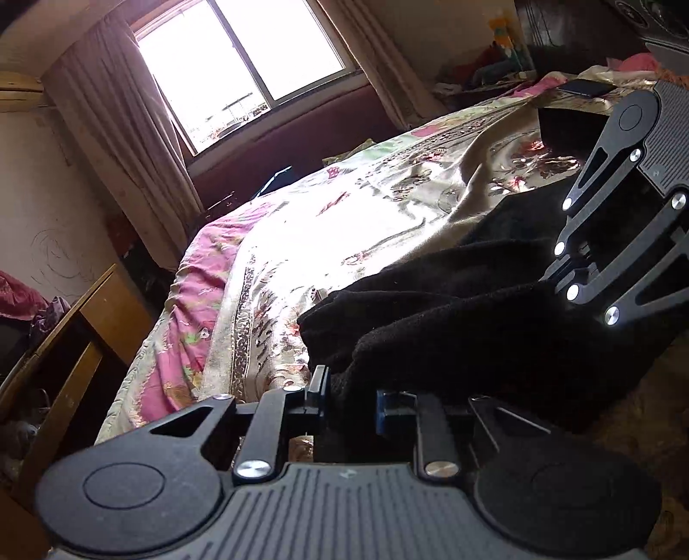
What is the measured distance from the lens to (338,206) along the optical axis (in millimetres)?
644

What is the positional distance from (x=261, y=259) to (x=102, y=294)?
80.5 centimetres

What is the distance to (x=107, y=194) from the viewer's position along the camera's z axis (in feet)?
5.651

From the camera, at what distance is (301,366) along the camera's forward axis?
0.966 feet

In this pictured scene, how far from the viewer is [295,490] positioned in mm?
54

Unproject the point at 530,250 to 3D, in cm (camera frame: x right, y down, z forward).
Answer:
(15.6, -3.9, 23.3)

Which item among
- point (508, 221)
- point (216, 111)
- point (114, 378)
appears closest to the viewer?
point (508, 221)

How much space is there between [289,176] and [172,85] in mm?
1315

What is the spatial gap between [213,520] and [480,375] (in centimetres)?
12.5

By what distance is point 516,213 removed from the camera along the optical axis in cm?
27.7

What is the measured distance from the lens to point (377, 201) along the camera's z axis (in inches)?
22.05

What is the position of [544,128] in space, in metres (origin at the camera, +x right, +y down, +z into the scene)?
(0.356, -0.302, 0.427)

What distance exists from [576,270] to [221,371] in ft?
1.183

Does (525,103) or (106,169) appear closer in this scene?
(525,103)

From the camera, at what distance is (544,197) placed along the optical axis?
0.915ft

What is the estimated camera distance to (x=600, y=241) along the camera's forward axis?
10.9 centimetres

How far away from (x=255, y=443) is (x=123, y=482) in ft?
0.111

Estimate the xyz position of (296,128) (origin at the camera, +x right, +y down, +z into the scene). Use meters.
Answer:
(-0.312, -1.104, 1.863)

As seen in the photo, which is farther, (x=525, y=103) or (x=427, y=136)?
(x=427, y=136)

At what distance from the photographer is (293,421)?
97mm

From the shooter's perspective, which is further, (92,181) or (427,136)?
(92,181)

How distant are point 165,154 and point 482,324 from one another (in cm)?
218.6

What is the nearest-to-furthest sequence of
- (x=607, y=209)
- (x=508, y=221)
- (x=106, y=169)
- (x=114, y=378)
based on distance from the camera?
1. (x=607, y=209)
2. (x=508, y=221)
3. (x=114, y=378)
4. (x=106, y=169)
